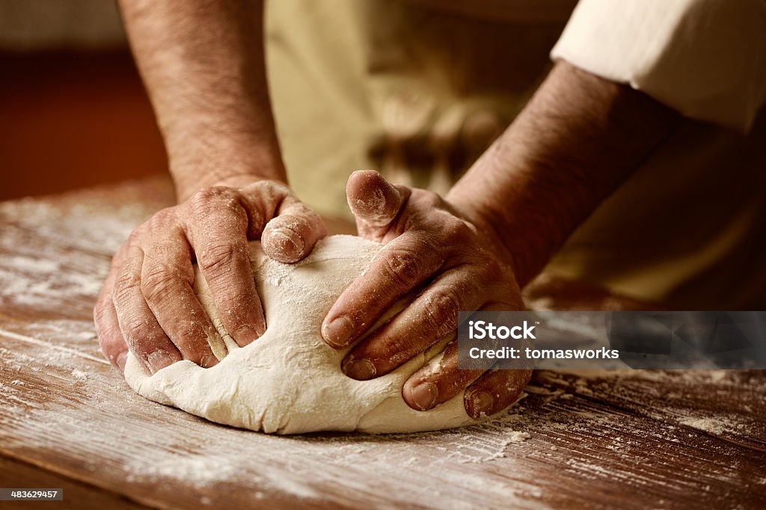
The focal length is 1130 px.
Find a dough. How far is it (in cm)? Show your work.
Location: (293, 358)
Edge pixels: (128, 358), (461, 395)
Apparent span = √((461 - 128)² + (395 - 358)²) = 335 px
True span ≈ 25.0 cm
Distance = focal length × true span / apparent span = 1130 × 25.0 / 335 = 84.3 cm
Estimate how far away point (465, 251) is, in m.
0.89
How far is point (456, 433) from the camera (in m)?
0.85
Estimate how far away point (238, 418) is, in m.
0.82
